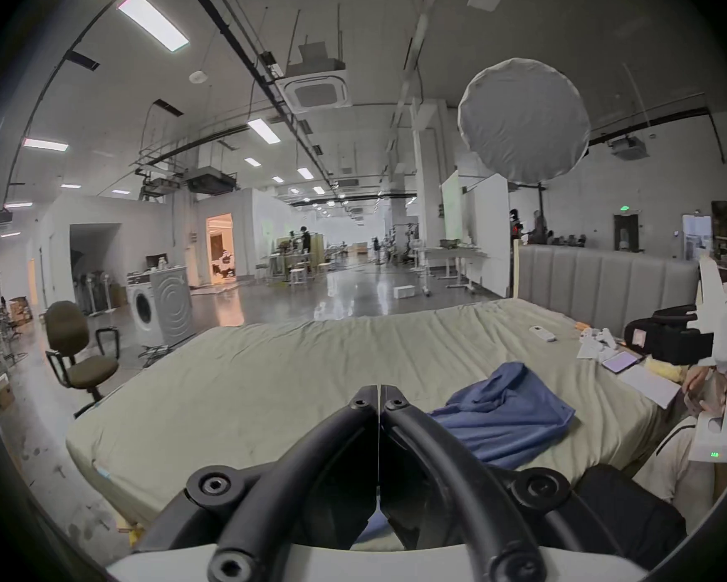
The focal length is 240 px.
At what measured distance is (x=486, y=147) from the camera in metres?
1.19

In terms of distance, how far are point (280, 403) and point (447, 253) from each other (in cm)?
351.4

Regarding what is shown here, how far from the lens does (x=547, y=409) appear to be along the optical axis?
38.1 centimetres

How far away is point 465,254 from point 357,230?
4.60 meters

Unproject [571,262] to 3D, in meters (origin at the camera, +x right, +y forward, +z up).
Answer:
(0.992, 0.838, 0.132)

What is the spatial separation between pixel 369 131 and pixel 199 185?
18.353ft

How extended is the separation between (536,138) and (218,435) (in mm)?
1927

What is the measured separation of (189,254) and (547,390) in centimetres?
836.0

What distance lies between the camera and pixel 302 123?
6.13 meters

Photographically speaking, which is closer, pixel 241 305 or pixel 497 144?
pixel 497 144

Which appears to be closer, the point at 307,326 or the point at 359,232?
the point at 307,326

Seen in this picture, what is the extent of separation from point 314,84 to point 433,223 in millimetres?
4445

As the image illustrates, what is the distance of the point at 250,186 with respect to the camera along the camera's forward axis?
22.981ft

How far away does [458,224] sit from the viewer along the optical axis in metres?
3.96

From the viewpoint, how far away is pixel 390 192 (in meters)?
7.41

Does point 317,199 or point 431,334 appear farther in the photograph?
point 317,199

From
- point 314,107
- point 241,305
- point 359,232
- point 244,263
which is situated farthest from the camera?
point 359,232

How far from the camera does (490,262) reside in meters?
3.26

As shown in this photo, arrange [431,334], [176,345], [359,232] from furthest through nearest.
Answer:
1. [359,232]
2. [176,345]
3. [431,334]

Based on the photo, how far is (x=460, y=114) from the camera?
110.3 cm

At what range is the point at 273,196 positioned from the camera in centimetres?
732.7

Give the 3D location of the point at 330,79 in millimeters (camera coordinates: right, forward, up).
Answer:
(-513, 2397, 2913)

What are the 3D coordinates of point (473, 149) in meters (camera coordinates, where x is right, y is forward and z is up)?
(0.709, 1.260, 0.933)
